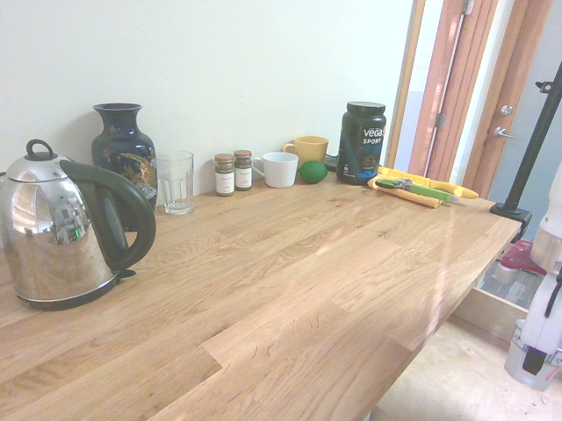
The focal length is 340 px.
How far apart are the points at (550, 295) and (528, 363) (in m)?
0.179
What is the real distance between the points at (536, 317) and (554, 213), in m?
0.129
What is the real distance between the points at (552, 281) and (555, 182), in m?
0.119
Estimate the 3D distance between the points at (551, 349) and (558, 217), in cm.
15.6
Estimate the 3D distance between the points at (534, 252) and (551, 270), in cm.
3.2
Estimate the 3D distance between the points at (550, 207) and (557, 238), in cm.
4.2
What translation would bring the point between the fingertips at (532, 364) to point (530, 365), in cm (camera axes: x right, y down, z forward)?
-0.6, -0.1, -0.5
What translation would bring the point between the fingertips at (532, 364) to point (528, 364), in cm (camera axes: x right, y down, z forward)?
-0.8, -0.1, -0.3
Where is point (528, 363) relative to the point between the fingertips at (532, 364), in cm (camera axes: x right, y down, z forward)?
-0.9, -0.3, -0.3
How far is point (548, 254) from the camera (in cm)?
42.5
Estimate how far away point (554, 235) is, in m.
0.419
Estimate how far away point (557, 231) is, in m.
0.413
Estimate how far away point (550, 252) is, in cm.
42.2
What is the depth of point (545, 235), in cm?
42.8
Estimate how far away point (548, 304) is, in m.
0.382
